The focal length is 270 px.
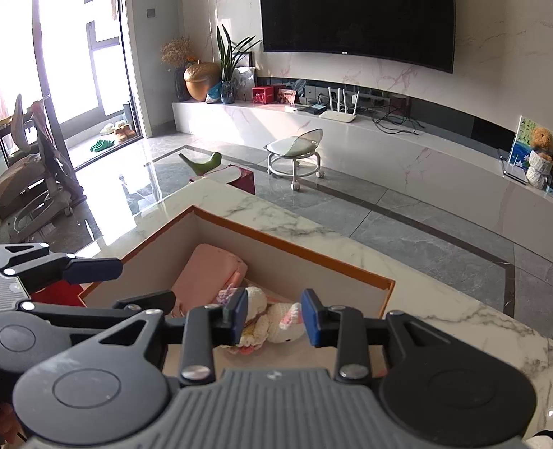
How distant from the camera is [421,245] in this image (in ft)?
3.36

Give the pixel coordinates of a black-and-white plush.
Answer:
[543, 443]

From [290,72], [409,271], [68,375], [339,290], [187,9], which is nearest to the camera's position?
[68,375]

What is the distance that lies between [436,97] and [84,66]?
3837mm

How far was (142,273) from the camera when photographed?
32.8cm

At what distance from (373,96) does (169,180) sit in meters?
1.35

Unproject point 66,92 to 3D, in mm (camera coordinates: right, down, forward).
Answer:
(-2698, -1722, 2348)

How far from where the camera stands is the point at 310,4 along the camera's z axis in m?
1.16

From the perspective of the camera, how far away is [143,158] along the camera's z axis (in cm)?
196.0

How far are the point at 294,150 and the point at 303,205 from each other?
0.933 feet

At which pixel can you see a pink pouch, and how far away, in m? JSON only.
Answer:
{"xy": [205, 273], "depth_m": 0.352}

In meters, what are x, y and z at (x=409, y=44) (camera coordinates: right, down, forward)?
(0.656, -0.898, 0.996)

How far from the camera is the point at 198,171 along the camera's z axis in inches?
36.42

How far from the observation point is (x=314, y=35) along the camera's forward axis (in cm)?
128.0

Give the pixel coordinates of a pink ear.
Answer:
[293,314]

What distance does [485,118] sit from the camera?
3.336 ft

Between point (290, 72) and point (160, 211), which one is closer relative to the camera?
point (160, 211)

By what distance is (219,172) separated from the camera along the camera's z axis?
87.1cm

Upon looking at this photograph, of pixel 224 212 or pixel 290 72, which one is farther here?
pixel 290 72

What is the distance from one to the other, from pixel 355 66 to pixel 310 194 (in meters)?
0.84
